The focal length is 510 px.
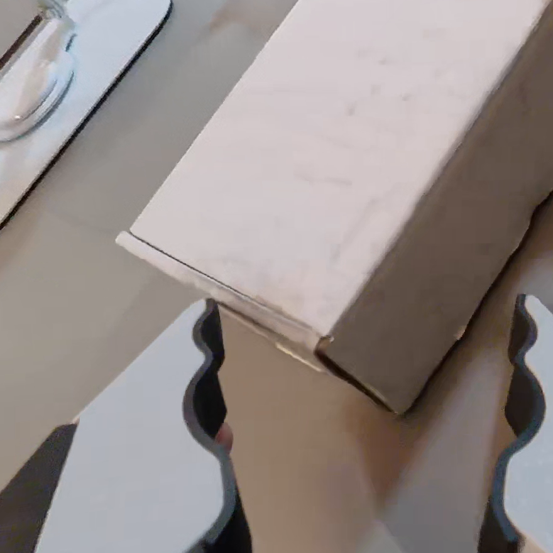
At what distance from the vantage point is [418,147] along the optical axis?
0.134 m

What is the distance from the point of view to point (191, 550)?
0.066 meters

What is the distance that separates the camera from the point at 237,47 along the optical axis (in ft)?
1.104

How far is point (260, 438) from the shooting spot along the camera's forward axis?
18.5 cm

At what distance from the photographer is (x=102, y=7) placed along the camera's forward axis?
1.549 feet

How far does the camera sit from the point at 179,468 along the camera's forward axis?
81 mm

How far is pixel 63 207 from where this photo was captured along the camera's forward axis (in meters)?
0.354
